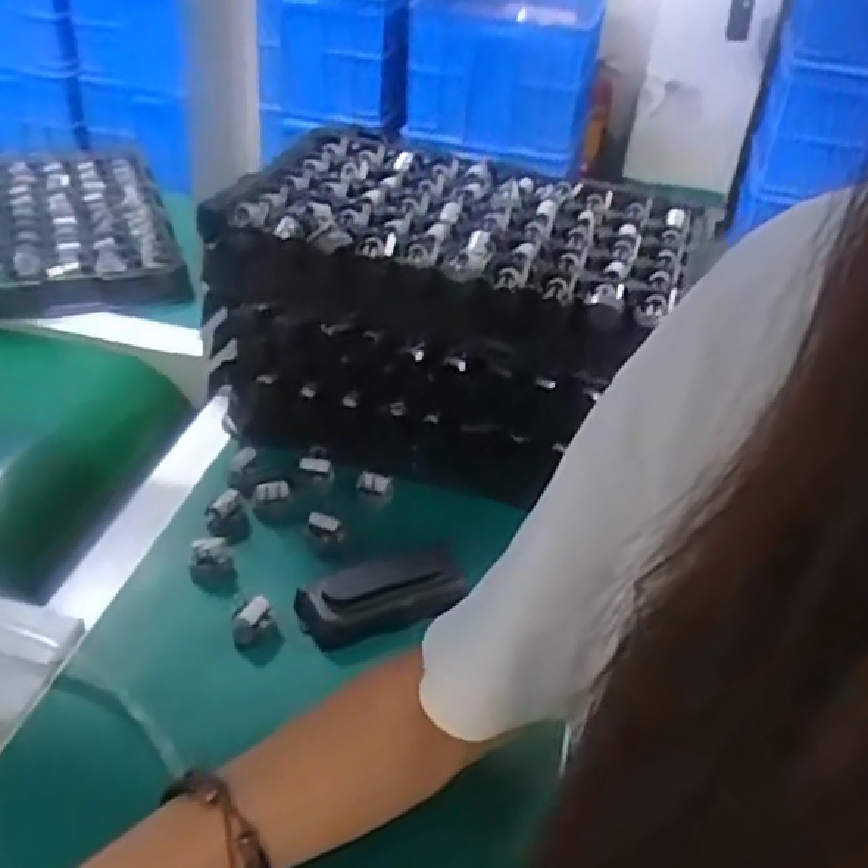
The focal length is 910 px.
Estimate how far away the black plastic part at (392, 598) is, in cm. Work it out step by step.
Edges: (299, 623), (461, 570)
True span ≈ 11.0 cm
Span in pixels = √((461 - 299)² + (623 - 570)²) = 170 px
Depth = focal length · true span / span in pixels = 910 · 11.0 / 170 = 58.9 cm
